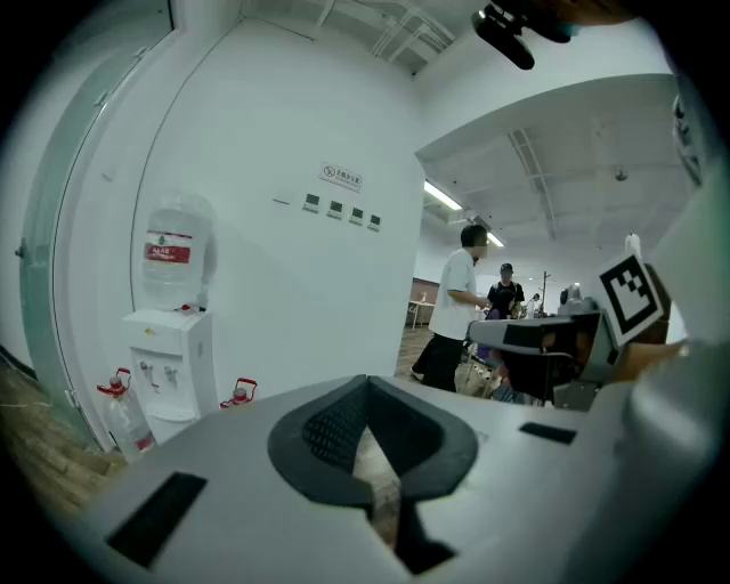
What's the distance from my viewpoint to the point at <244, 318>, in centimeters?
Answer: 76.5 centimeters
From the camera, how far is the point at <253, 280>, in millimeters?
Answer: 770 millimeters
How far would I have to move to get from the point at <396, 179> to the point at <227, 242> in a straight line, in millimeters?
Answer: 1146 millimeters
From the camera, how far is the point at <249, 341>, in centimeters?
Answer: 78.6 centimeters
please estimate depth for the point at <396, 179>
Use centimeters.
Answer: 111.7 centimeters
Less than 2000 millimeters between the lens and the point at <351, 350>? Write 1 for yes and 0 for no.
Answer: 1
